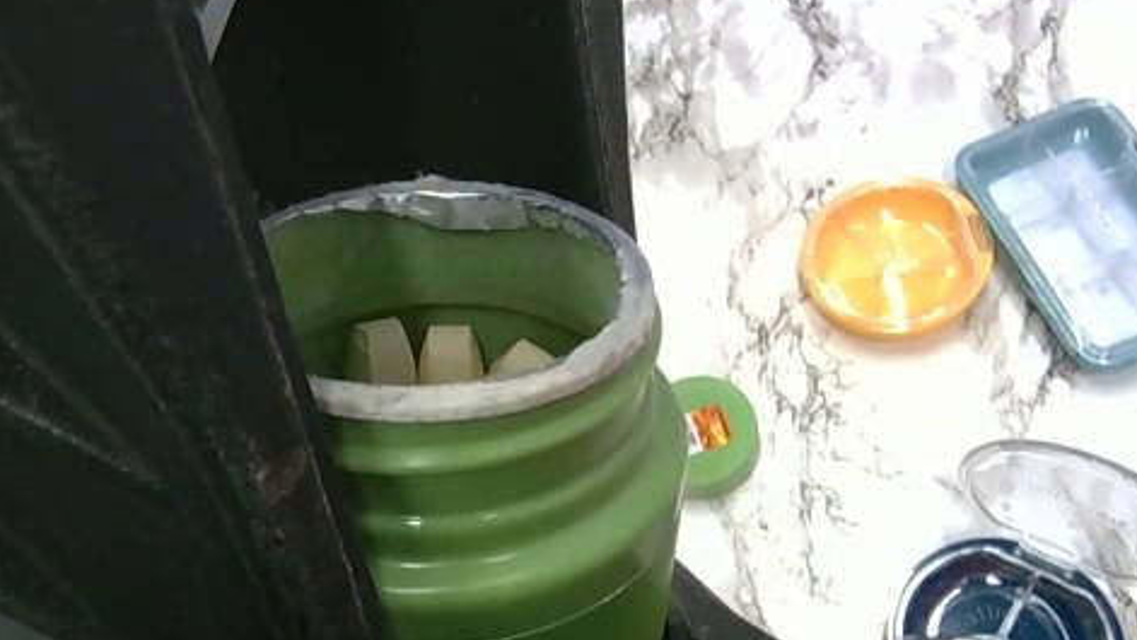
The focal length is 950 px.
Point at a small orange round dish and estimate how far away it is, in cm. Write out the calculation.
Position in the image: (896, 252)
Endpoints: (802, 258), (993, 258)
Apparent size = 993 - 802 = 191 px
Actual size ≈ 7.4 cm
Distance from the camera = focal length · actual size / apparent size = 950 · 7.4 / 191 = 36.8 cm
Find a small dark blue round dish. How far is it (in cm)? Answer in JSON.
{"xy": [1068, 638], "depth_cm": 32.5}
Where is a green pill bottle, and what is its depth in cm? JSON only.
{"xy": [515, 503], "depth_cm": 7.6}
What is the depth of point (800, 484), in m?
0.386
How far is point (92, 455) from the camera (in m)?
0.062
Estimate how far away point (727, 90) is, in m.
0.477
